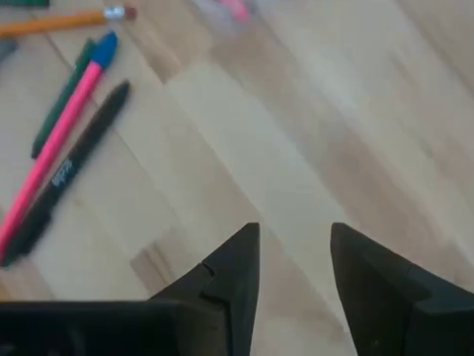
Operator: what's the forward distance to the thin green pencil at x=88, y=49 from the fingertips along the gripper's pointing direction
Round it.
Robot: Roughly 13 cm ahead of the tips.
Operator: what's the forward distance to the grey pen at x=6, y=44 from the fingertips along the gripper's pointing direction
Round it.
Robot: Roughly 14 cm ahead of the tips.
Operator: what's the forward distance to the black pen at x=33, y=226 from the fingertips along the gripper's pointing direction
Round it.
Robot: Roughly 9 cm ahead of the tips.
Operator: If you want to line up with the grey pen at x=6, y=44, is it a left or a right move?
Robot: Pretty sure it's left.
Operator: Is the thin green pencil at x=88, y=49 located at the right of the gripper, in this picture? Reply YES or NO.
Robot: NO.
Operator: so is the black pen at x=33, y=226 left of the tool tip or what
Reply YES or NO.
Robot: YES.
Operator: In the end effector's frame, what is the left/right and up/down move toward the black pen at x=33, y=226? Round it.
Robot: The gripper should go 16 cm left and 5 cm down.
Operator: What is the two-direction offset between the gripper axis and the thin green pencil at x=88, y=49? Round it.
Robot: Go 13 cm left and 6 cm up.
